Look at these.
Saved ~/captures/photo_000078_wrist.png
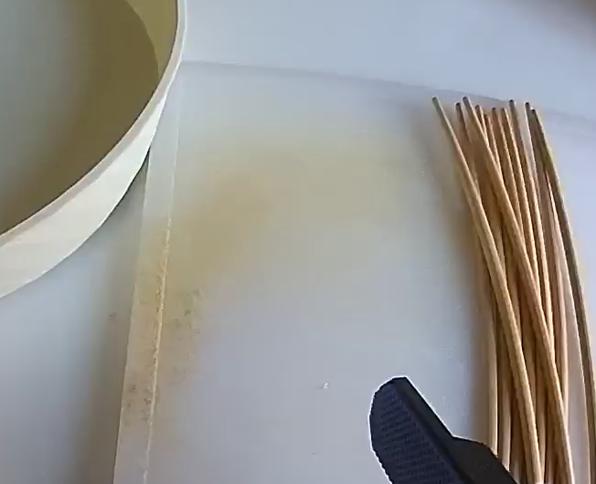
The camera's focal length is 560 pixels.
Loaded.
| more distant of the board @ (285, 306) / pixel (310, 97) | Pixel (310, 97). |
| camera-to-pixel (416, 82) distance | 35.0 centimeters. |
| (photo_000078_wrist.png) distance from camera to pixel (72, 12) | 29.4 centimeters. |
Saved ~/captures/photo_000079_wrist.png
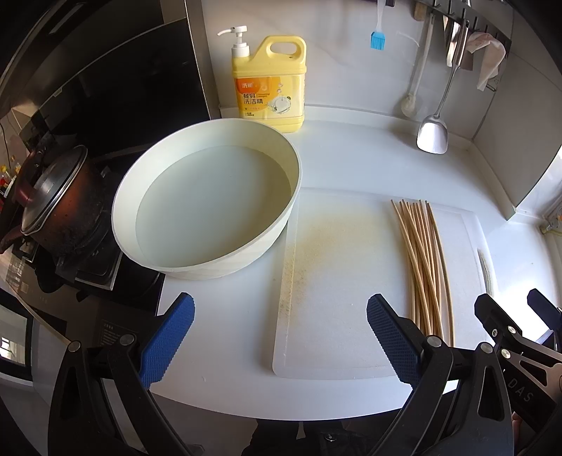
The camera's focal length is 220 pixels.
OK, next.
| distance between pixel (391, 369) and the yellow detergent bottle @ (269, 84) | 48.1 centimeters. |
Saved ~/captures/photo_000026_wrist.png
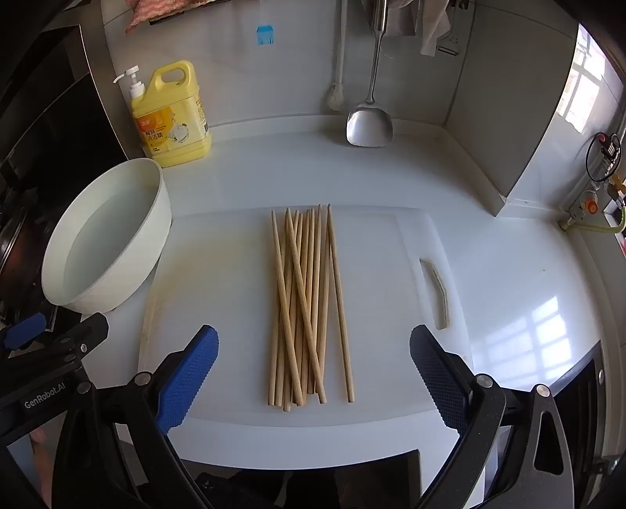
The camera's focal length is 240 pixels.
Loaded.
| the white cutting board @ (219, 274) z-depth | 27.3 centimeters. |
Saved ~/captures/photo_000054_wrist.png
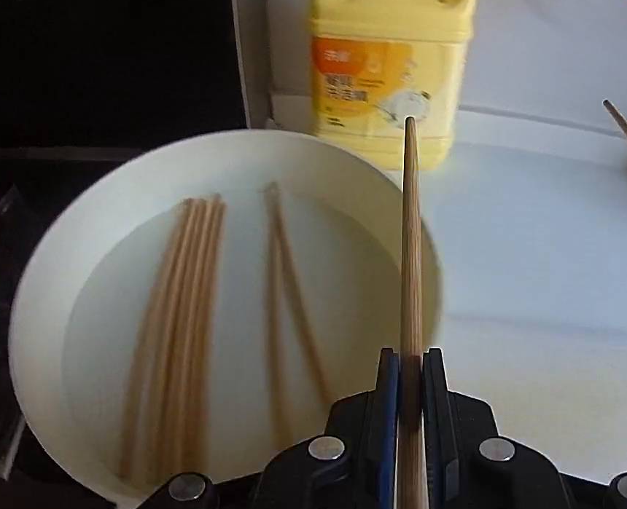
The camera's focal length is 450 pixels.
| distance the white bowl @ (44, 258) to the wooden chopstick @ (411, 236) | 27.1 centimeters. |
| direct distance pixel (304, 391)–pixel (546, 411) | 15.5 centimeters. |
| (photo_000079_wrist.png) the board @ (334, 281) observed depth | 25.7 centimeters. |
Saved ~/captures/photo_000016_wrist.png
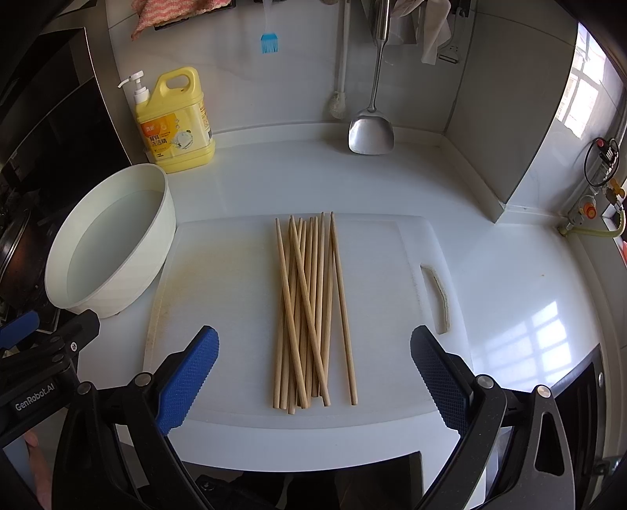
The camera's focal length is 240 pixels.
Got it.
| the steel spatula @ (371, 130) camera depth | 40.0 centimeters. |
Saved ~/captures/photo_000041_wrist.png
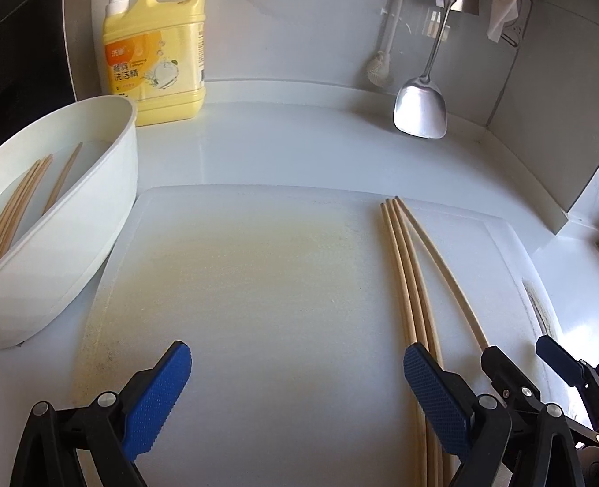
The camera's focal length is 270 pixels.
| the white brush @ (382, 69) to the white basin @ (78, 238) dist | 44.1 centimeters. |
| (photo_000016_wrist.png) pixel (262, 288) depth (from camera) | 27.5 centimeters. |
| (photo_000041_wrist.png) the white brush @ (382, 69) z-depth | 35.0 centimeters. |
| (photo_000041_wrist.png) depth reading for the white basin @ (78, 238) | 12.0 centimeters. |
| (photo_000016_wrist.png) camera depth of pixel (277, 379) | 21.6 centimeters. |
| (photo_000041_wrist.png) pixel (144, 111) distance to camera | 29.3 centimeters. |
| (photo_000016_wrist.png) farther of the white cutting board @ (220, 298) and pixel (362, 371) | The white cutting board @ (220, 298). |
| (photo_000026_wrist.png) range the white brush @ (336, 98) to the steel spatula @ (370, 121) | 9.0 centimeters. |
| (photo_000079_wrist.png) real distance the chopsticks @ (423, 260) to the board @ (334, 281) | 13.5 centimeters. |
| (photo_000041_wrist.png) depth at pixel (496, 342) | 14.7 centimeters. |
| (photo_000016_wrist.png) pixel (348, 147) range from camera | 46.0 centimeters. |
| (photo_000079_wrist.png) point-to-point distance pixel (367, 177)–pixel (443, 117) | 35.2 centimeters. |
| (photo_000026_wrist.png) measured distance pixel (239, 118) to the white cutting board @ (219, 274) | 36.7 centimeters. |
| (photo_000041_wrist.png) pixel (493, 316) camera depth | 16.1 centimeters. |
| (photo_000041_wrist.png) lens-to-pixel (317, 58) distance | 35.1 centimeters. |
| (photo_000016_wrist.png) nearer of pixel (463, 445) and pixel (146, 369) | Pixel (463, 445). |
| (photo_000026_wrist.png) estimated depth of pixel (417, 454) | 17.5 centimeters. |
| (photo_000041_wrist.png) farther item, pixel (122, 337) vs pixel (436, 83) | Pixel (436, 83). |
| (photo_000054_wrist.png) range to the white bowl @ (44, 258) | 28.8 centimeters. |
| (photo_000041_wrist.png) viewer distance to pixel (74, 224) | 11.2 centimeters. |
